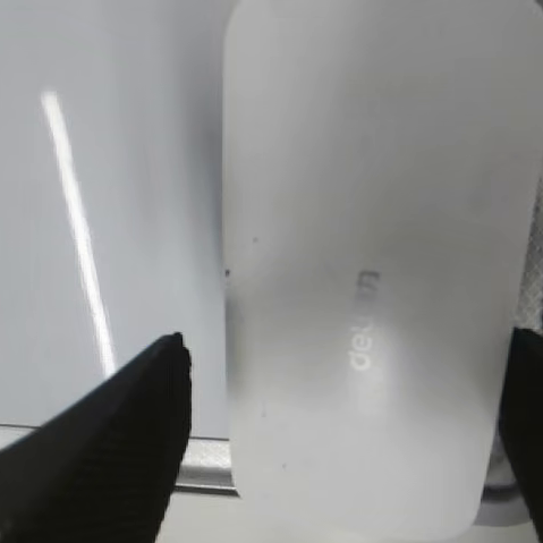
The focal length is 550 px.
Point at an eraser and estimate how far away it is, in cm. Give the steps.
Location: (379, 261)
Endpoints: (225, 272), (522, 272)
Apparent span = 522 - 225 = 297 px
True span ~ 5.9 cm
Depth = focal length * true span / apparent span = 550 * 5.9 / 297 = 10.9 cm
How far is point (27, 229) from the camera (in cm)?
17.1
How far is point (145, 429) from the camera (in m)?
0.096
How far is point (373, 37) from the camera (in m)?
0.095
